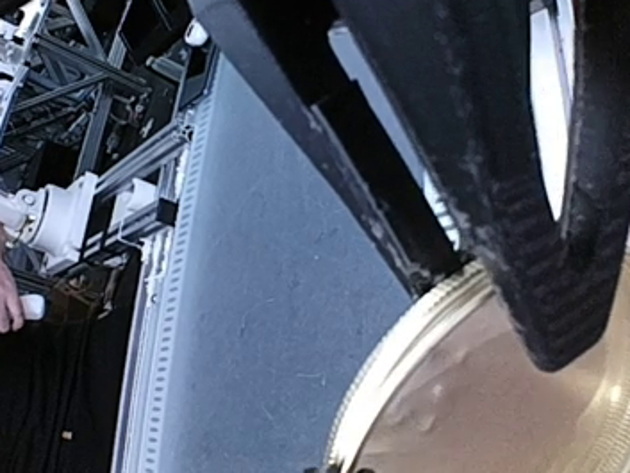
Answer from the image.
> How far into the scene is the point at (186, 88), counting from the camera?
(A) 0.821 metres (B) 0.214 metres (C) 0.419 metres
A
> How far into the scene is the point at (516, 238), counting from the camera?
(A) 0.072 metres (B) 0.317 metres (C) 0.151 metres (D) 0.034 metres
A
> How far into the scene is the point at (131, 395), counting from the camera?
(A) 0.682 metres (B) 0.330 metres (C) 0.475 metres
A
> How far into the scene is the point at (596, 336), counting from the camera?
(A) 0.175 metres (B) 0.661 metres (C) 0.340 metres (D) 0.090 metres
D
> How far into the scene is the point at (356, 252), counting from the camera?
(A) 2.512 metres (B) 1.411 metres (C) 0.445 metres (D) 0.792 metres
C
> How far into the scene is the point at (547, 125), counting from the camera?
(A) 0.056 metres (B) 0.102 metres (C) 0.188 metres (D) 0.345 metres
D
